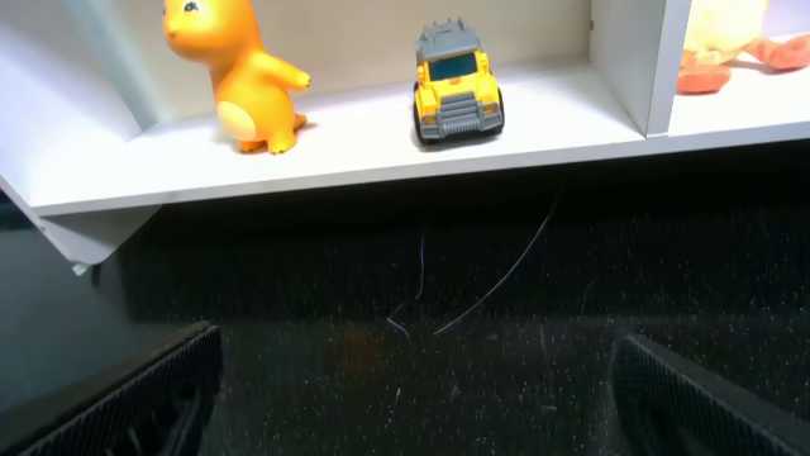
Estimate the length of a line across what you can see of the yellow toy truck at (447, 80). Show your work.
Physical size ≈ 5.3 cm
Edge pixels: (415, 85), (491, 74)
Size in pixels = √((491 - 415)² + (85 - 74)²) = 77 px
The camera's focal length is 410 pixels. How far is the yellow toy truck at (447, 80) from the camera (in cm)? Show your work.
Depth = focal length × physical size / size in pixels = 410 × 5.3 / 77 = 28.2 cm
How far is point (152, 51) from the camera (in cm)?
48.6
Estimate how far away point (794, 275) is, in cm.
25.9
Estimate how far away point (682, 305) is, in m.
0.26
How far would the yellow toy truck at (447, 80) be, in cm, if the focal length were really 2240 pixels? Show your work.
Depth = focal length × physical size / size in pixels = 2240 × 5.3 / 77 = 154.2 cm
